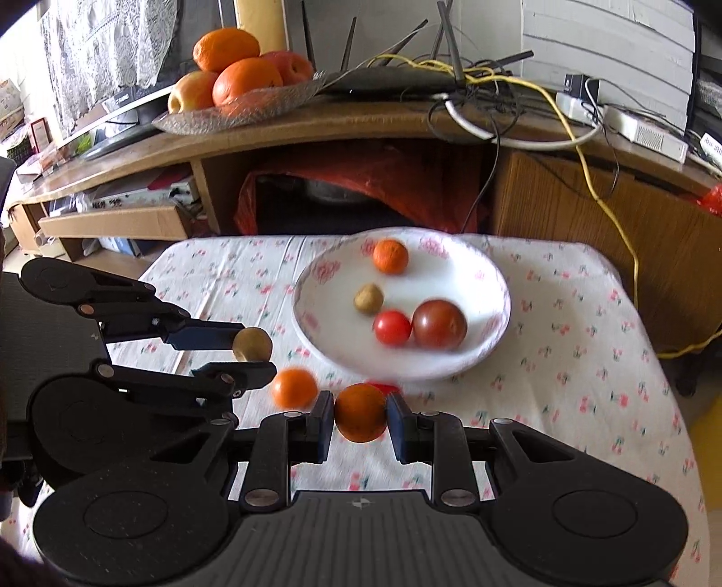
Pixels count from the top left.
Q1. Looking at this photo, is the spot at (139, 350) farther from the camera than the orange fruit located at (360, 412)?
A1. yes

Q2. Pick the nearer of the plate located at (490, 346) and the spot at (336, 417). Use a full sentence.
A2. Of the plate located at (490, 346) and the spot at (336, 417), nearest the camera position is the spot at (336, 417).

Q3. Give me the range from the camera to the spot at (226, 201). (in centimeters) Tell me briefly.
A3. The spot at (226, 201) is at a depth of 45.8 centimeters.

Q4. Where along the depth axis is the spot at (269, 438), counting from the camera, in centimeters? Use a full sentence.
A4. The distance from the camera to the spot at (269, 438) is 8.3 centimeters.

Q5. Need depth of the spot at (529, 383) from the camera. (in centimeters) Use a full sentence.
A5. From the viewpoint of this photo, the spot at (529, 383) is 23.6 centimeters away.

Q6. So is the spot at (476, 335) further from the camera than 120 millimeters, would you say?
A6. yes

